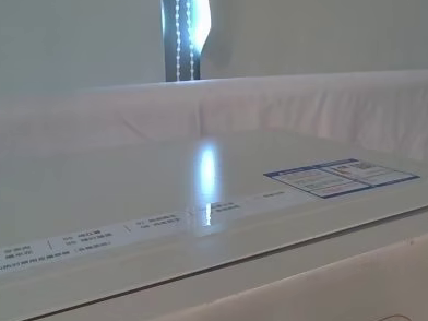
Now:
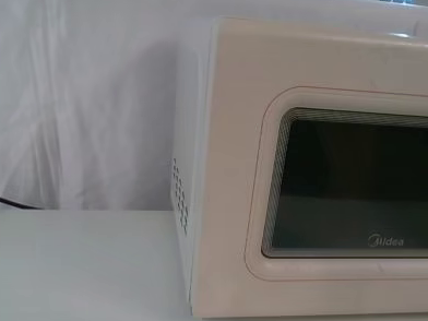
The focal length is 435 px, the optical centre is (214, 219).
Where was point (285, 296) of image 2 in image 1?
out of view
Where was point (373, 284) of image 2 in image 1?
out of view
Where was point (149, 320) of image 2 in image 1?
out of view
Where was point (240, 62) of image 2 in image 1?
out of view
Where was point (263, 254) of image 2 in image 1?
out of view
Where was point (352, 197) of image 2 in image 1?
out of view
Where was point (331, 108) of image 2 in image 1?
out of view
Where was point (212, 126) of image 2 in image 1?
out of view
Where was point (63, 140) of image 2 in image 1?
out of view
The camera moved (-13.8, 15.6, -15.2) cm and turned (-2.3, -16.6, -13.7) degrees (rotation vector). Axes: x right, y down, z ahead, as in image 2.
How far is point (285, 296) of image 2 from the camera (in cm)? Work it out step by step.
Same point in image 1: out of view, so can't triangulate
Depth: about 38.0 cm
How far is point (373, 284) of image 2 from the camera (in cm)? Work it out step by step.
Same point in image 1: out of view, so can't triangulate
Depth: about 39.2 cm
